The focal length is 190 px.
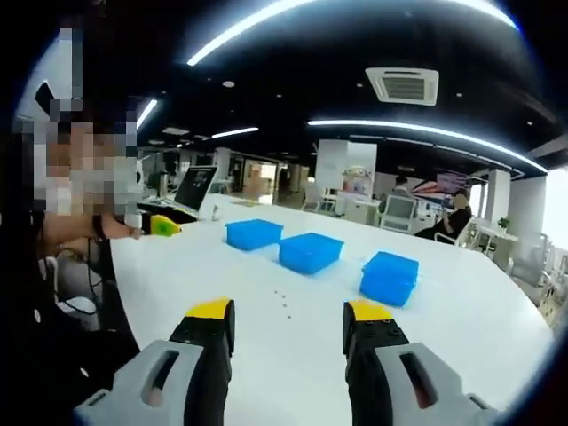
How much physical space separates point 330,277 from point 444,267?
462mm

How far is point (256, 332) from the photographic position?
0.224 metres

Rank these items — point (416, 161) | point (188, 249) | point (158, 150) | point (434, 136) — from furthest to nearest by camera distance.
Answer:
point (158, 150) → point (416, 161) → point (434, 136) → point (188, 249)

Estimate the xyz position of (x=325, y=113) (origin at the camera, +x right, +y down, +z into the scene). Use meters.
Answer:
(0.753, -2.080, 3.401)

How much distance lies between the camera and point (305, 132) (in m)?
4.405

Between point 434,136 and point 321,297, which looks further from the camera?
point 434,136

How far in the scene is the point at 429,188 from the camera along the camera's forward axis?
3830mm

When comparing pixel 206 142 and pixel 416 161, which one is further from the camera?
pixel 206 142

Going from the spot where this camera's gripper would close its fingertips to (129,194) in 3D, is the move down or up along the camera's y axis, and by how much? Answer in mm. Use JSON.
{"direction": "up", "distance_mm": 88}

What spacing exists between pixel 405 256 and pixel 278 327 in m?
0.566

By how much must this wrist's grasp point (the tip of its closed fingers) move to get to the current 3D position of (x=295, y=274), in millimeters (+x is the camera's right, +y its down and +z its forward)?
(6, 85, 290)

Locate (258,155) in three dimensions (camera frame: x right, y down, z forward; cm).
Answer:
(-76.7, -149.9, 459.6)

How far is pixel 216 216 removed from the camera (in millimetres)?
838

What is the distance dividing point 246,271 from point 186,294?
154 mm

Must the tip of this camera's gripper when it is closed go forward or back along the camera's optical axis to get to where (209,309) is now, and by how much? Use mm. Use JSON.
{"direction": "back", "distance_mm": 43}

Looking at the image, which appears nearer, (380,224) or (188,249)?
(188,249)

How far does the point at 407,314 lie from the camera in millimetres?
266

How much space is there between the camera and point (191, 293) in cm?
28.2

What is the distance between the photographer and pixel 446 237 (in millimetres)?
1536

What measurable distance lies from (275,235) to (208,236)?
0.752 feet

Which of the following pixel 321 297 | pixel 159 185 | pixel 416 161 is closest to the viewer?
pixel 321 297

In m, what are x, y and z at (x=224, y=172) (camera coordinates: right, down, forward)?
(-1.734, -1.119, 4.740)

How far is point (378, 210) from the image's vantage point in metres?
2.677

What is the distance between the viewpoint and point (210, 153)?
4.711 metres

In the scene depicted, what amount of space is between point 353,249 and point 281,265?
29.9 centimetres

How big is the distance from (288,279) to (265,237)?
0.205 metres

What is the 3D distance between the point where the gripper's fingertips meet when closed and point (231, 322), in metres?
0.060
